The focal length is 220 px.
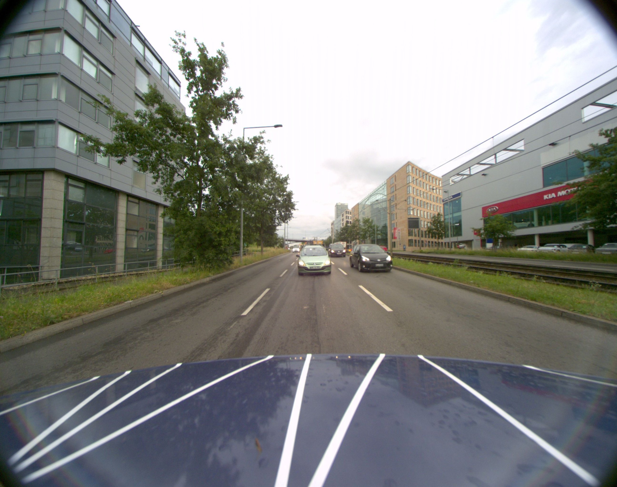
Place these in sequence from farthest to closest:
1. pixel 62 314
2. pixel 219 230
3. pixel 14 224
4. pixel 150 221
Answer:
1. pixel 150 221
2. pixel 14 224
3. pixel 219 230
4. pixel 62 314

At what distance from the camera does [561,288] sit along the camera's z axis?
23.3ft

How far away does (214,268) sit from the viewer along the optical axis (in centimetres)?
1132

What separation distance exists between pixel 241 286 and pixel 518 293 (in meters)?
9.27

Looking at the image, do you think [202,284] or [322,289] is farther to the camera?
[202,284]

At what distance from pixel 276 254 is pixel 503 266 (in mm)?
24559

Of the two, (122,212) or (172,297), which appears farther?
(122,212)

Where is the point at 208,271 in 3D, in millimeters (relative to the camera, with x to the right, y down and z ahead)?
(-5675, 1455, 12178)

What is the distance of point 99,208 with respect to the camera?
724 inches

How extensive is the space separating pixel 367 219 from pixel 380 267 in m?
67.6

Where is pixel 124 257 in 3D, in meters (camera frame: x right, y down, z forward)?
(-17.62, 1.15, 20.59)

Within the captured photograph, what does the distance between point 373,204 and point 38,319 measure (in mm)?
29820

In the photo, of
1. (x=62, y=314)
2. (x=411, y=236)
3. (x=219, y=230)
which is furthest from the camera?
(x=411, y=236)

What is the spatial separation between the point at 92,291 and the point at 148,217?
1998cm

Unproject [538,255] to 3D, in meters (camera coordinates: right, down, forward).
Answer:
(24.08, 1.04, 22.85)

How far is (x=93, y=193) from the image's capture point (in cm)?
1798

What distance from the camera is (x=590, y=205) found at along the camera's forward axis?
1815 centimetres

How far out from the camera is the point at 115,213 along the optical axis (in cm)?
1980

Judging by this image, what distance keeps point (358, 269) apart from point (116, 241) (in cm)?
2201

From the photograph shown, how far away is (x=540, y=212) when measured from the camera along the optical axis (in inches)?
1614

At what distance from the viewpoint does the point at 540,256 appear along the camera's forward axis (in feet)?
74.5

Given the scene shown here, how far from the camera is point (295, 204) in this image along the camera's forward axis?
92.9 ft

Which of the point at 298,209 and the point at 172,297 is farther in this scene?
the point at 298,209
